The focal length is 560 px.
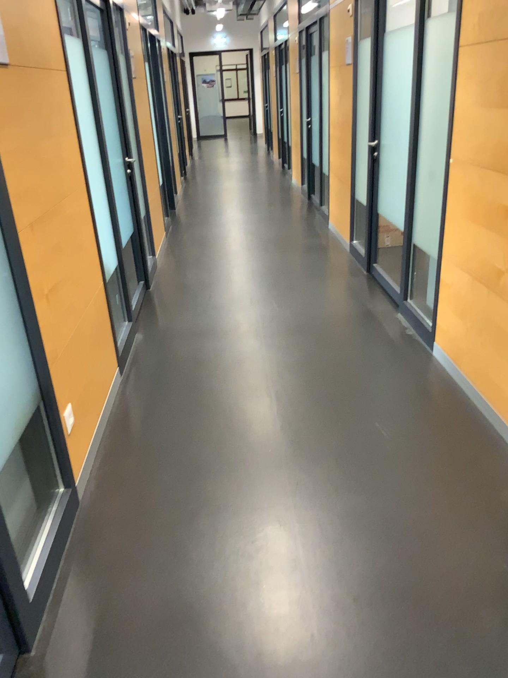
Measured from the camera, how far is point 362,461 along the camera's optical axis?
238cm

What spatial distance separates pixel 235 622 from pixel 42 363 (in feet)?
3.29

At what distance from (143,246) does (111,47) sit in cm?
147

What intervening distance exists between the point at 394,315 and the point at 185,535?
234 cm

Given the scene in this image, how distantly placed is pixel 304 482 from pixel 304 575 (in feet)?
1.56

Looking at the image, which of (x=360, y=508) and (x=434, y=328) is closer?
(x=360, y=508)

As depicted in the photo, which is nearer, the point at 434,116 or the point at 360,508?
the point at 360,508

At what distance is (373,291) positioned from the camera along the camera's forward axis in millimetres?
4254

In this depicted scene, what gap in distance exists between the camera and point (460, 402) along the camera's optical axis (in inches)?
108

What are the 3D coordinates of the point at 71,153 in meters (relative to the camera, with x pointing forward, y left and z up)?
(2.34, 0.76, 0.74)

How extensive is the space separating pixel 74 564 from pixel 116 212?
2.21 meters

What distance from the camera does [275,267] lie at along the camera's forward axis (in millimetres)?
4859

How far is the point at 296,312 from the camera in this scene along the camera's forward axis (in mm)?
3945

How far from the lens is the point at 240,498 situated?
2.20 metres

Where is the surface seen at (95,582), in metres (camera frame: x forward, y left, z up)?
(1.85, 0.52, -0.83)

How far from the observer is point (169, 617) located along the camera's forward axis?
1717 millimetres

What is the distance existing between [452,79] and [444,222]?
2.23ft

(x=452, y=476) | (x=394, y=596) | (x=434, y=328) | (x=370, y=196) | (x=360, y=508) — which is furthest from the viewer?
(x=370, y=196)

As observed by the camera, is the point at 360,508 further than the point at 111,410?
No

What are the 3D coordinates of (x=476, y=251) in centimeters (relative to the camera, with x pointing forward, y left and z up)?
(260, -103, 37)

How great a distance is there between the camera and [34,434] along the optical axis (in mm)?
1881

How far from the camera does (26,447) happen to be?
1851 millimetres

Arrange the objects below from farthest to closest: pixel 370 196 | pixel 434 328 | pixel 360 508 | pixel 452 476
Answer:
pixel 370 196 → pixel 434 328 → pixel 452 476 → pixel 360 508
